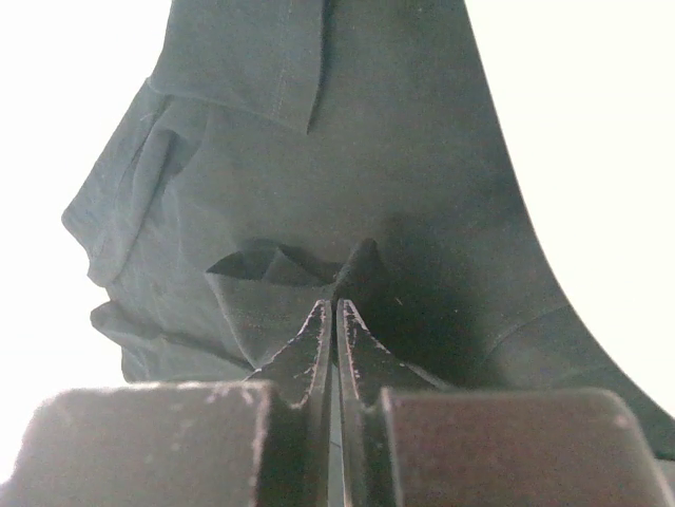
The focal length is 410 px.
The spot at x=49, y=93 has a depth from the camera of 427 mm.
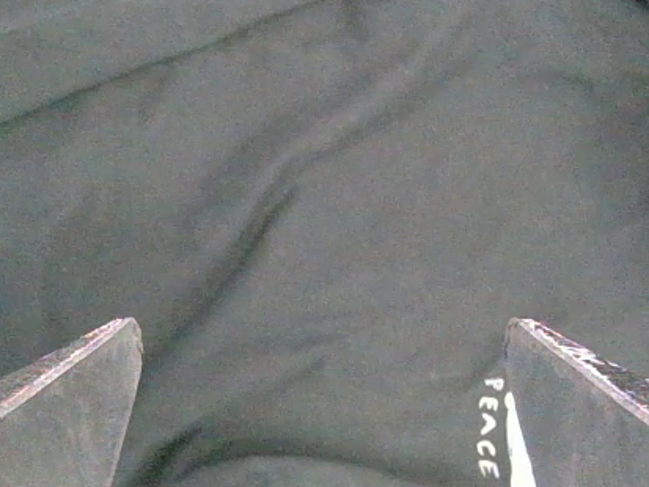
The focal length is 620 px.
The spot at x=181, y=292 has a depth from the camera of 280 mm.
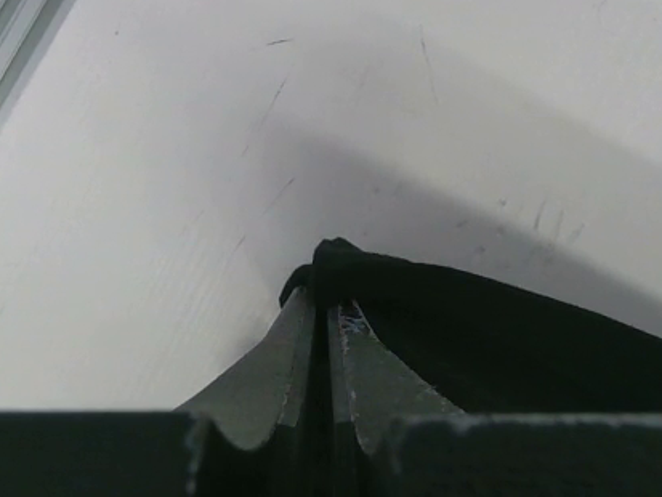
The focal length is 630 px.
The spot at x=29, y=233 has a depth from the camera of 322 mm.
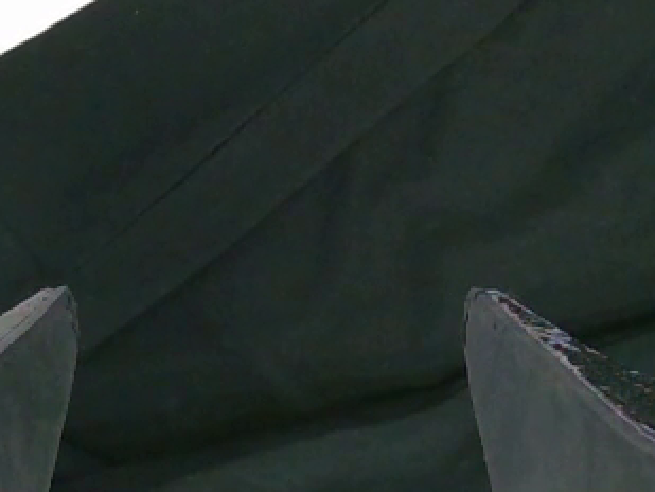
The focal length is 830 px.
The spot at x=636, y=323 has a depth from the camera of 311 mm.
